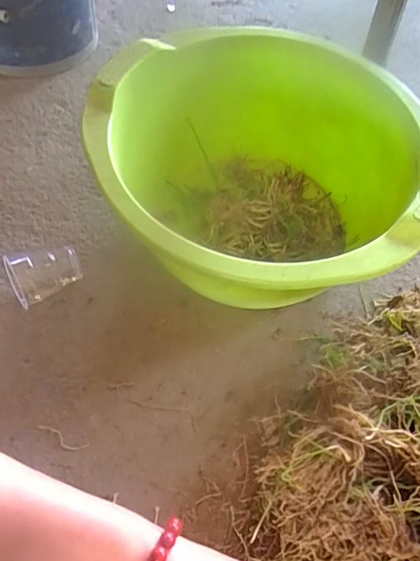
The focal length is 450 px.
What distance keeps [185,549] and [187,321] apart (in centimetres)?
30.6

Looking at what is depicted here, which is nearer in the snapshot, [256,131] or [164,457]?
[164,457]

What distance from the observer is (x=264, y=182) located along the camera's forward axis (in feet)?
2.149

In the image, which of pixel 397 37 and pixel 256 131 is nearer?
pixel 256 131

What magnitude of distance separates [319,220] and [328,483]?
0.347m

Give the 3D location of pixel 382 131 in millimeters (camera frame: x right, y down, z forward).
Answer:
(218, -188, 571)

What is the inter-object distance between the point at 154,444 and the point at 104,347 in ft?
0.432

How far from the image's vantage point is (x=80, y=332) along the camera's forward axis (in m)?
0.547

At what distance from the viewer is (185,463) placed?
464 mm

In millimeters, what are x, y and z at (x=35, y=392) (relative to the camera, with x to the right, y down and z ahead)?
(-195, 125, 505)

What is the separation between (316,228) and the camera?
61.0 centimetres

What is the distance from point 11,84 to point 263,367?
656 millimetres

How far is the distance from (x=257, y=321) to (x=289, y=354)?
0.058 metres

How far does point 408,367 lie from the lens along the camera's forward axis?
0.444m

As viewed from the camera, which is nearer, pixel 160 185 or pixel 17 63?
pixel 160 185

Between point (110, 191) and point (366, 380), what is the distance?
0.322 meters

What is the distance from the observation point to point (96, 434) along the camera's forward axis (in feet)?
1.568

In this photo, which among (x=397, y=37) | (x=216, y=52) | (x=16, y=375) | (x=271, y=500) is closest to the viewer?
(x=271, y=500)

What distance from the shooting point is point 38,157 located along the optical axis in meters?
0.699

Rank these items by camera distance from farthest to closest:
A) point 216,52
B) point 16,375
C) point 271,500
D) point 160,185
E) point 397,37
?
point 397,37 → point 160,185 → point 216,52 → point 16,375 → point 271,500

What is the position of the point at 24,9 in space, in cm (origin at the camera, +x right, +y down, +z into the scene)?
(-28.9, -42.2, 72.3)

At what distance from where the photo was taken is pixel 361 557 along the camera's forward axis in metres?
0.378

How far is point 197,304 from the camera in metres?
0.577
